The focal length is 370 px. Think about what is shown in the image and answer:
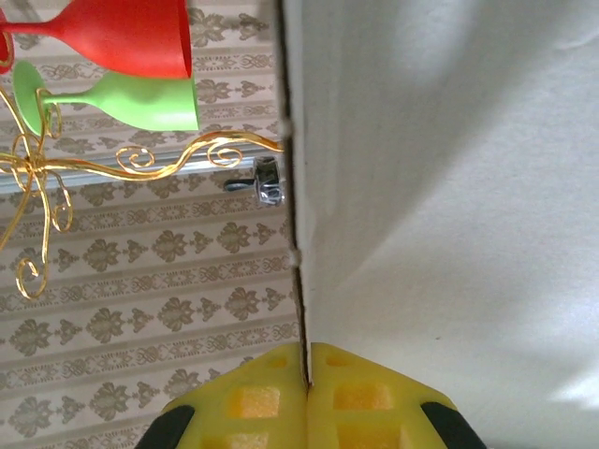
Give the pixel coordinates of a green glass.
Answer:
[123,104]

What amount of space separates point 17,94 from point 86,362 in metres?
0.54

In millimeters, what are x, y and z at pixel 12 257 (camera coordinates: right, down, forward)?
(-579, 67, 722)

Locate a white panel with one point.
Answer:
(449,187)

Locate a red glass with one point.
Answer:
(123, 37)

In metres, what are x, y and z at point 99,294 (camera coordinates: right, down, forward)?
(-0.408, 0.141, 0.730)

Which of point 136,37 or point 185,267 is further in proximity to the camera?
point 185,267

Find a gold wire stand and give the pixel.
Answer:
(141, 168)

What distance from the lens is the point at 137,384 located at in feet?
2.31

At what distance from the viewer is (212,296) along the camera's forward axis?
2.490 ft

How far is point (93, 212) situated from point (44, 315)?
221mm

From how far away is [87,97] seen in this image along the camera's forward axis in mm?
387

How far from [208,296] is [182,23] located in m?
0.56

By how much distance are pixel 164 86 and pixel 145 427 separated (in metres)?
0.64

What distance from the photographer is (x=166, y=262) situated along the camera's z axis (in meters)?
0.76

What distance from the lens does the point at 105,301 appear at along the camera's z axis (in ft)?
2.39

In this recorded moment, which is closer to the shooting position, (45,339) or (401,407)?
(401,407)

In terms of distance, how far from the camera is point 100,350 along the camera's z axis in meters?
0.71

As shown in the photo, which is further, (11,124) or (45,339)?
(45,339)

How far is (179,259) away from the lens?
2.516 ft

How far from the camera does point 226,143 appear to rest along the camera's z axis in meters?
0.35
